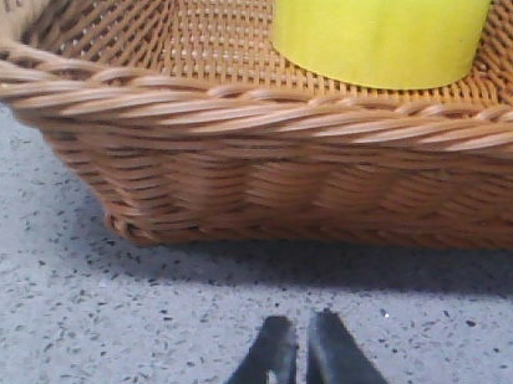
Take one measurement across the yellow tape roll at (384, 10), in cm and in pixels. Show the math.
Real size ~ 10.4 cm
Edges: (273, 15), (486, 15)
Size in the image = 486 - 273 = 213 px
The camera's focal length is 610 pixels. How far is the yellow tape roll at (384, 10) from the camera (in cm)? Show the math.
Depth = focal length * real size / size in the image = 610 * 10.4 / 213 = 29.8 cm
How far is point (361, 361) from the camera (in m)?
0.092
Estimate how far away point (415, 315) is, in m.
0.188
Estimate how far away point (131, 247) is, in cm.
19.7
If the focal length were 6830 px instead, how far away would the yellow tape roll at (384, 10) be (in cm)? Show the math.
Depth = focal length * real size / size in the image = 6830 * 10.4 / 213 = 333.5 cm
